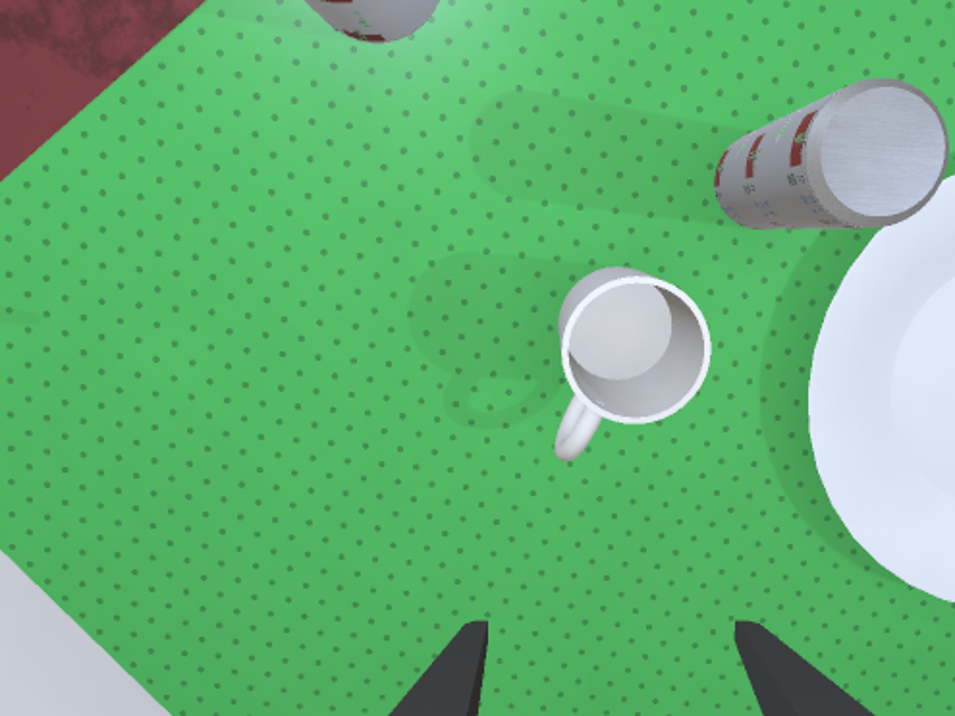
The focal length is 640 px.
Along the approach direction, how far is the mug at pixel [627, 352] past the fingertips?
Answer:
25.7 centimetres.
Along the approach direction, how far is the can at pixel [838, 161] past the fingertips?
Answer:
12.4 centimetres.
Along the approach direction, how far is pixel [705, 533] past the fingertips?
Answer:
26.5 centimetres.
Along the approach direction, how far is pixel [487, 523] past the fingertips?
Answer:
26.4 centimetres.
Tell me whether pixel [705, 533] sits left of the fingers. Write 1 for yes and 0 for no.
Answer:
0
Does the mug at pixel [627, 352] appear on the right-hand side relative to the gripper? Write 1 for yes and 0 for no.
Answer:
1
